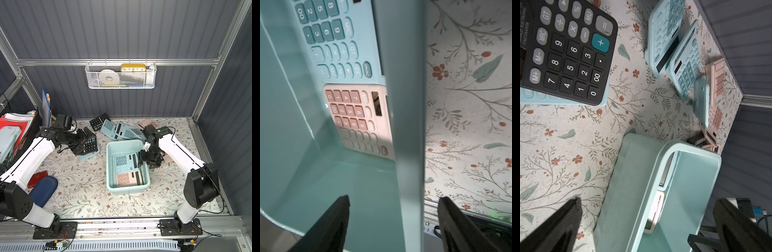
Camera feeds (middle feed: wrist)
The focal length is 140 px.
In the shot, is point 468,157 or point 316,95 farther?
point 316,95

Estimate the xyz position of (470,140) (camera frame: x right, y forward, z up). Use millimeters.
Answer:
(127, 205, -20)

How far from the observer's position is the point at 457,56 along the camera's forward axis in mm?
159

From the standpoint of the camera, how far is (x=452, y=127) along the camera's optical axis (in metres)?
0.204

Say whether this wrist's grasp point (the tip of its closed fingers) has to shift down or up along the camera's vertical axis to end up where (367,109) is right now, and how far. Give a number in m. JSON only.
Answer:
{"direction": "up", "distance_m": 0.074}

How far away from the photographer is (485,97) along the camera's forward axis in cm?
16.9

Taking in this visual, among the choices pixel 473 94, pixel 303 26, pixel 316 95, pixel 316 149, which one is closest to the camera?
pixel 473 94

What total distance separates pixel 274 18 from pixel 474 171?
1.162 ft

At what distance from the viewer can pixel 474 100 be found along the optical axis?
175 mm

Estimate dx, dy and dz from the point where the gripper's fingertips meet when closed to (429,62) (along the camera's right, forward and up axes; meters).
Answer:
(0.047, 0.076, 0.124)

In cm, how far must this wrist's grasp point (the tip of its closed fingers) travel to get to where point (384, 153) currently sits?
15.3

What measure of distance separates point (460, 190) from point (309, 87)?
316mm

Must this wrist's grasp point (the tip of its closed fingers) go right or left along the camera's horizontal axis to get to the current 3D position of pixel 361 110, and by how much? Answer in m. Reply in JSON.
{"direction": "left", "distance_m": 0.045}

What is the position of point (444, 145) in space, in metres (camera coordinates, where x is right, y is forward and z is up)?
(0.096, 0.225, -0.030)

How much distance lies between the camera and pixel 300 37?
0.205 meters

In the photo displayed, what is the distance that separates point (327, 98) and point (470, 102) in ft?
0.711

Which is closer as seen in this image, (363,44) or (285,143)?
(363,44)

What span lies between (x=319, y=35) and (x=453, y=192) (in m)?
0.332

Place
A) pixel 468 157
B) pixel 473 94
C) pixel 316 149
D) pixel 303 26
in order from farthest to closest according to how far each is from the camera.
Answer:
1. pixel 316 149
2. pixel 468 157
3. pixel 303 26
4. pixel 473 94

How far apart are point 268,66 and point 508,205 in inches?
16.78

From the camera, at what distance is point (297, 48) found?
0.210 m

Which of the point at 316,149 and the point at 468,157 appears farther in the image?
the point at 316,149

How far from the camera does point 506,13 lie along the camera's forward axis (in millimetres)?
127

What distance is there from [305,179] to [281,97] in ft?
0.415

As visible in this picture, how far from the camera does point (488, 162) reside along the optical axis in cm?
21.2

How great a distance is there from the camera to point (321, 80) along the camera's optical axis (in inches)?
9.06

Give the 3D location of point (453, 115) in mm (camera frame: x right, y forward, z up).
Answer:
(97, 195, 14)
